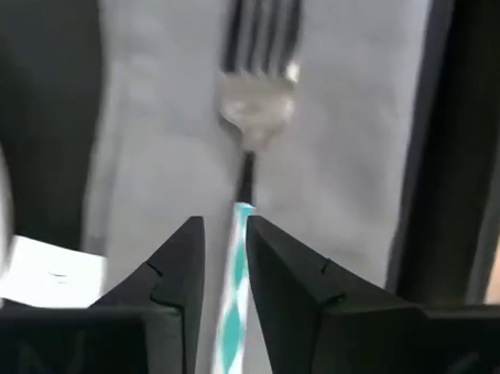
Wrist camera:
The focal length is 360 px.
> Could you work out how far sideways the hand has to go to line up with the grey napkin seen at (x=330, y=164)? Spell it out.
forty-one millimetres right
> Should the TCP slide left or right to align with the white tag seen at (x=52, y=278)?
left
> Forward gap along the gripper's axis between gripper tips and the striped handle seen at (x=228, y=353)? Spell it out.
sixteen millimetres
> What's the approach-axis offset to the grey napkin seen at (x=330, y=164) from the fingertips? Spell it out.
thirty-seven millimetres
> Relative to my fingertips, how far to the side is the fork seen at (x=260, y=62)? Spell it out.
thirteen millimetres right
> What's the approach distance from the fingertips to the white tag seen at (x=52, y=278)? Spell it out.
thirty millimetres
